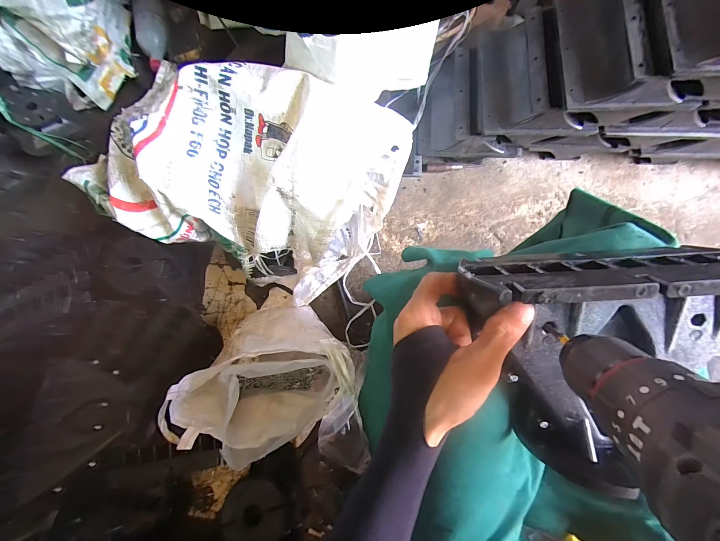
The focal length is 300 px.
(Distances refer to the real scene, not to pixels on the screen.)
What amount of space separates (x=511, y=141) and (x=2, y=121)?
4.096 feet

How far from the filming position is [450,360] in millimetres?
201

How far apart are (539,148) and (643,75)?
22.1 centimetres

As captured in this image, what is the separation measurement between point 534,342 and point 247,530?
0.633 meters

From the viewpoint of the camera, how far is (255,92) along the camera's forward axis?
570mm

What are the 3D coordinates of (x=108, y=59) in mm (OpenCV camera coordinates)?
(-654, -548, 786)

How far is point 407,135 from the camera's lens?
1.999 feet

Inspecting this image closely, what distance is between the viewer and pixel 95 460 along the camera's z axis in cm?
49.1

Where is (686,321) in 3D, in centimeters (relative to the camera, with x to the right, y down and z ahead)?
(22.9, 3.6, 21.3)

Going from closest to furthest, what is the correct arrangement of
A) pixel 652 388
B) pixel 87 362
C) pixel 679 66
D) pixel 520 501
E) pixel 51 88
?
pixel 652 388, pixel 520 501, pixel 679 66, pixel 87 362, pixel 51 88

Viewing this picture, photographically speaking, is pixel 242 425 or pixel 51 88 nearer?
pixel 242 425

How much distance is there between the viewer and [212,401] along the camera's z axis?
599 mm

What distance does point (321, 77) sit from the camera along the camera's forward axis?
559 millimetres

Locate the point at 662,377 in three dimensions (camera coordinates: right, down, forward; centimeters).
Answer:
(12.6, 4.5, 12.6)

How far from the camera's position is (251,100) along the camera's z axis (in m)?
0.572

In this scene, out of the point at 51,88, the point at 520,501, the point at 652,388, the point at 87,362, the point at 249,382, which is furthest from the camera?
the point at 51,88

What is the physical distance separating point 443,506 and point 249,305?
0.614m

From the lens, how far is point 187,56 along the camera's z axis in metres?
0.778

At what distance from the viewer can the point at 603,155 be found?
756 mm

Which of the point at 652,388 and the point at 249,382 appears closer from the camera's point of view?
the point at 652,388

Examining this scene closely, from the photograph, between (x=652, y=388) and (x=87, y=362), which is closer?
(x=652, y=388)

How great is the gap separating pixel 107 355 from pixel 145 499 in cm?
28.1

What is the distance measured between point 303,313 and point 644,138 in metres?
0.828
